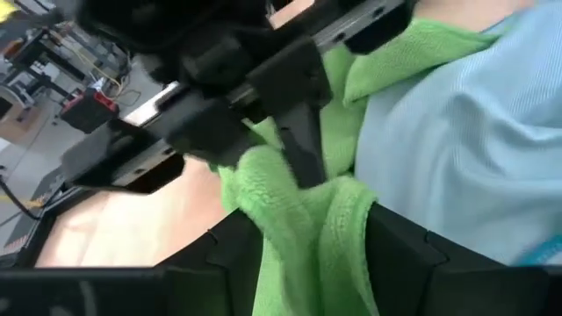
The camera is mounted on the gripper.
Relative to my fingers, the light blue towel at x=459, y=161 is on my right.
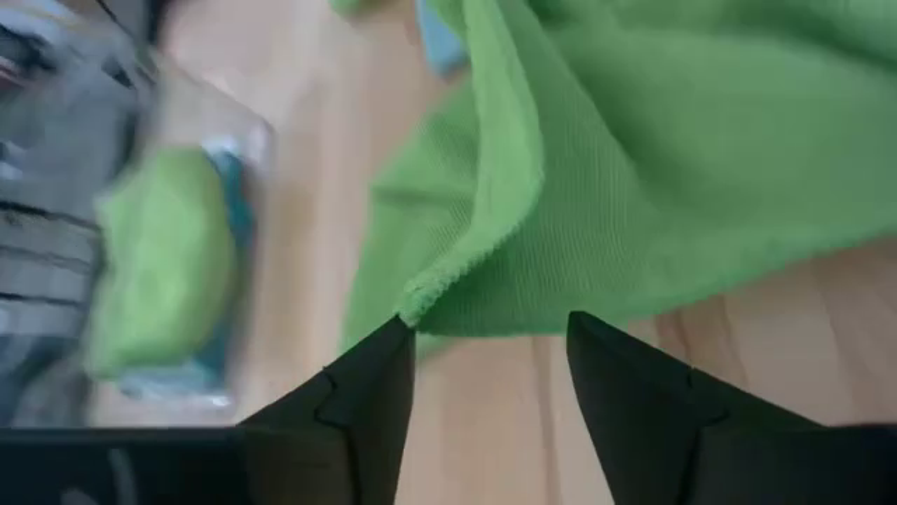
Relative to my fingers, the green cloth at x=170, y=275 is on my left.
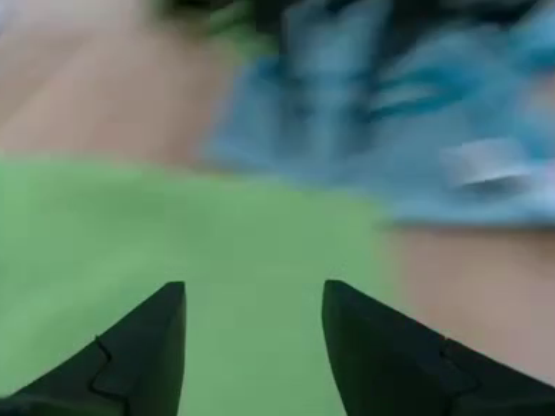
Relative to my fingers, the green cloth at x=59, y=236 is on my left.
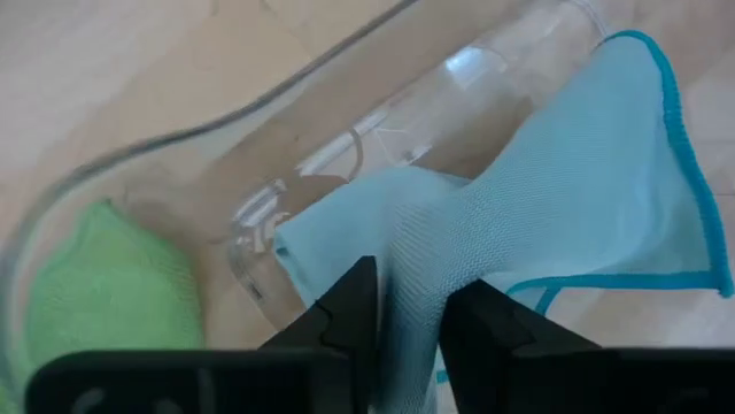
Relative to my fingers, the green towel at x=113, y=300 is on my left.
